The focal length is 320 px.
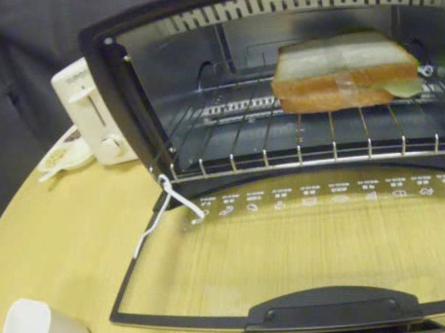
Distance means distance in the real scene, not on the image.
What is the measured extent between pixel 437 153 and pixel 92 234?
0.330m

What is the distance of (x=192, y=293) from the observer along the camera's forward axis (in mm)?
199

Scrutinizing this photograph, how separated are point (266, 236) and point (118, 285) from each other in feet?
0.432

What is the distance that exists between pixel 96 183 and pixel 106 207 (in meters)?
0.074

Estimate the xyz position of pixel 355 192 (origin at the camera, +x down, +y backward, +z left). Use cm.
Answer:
(2.2, -23.2, -10.4)

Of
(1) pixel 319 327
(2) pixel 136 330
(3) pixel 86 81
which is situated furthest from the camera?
(3) pixel 86 81

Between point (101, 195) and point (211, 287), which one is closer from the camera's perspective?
point (211, 287)

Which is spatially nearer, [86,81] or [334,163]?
[334,163]

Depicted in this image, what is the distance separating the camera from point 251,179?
0.824 feet

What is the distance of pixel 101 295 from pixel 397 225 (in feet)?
0.799

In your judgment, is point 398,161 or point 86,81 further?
point 86,81

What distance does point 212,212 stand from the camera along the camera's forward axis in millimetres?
266

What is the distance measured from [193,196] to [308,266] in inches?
4.77

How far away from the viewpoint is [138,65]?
0.220 m

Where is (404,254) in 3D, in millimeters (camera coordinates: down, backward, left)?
(63, -169, -115)

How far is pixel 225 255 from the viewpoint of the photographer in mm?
220

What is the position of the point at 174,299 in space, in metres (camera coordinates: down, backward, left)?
(0.102, -0.201, 0.039)

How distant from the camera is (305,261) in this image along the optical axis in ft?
0.628

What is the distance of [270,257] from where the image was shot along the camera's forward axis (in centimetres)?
20.4

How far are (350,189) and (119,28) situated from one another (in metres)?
0.227

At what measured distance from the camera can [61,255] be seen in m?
0.293

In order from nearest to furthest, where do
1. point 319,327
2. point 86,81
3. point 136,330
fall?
point 319,327 < point 136,330 < point 86,81

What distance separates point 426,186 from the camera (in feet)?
0.694
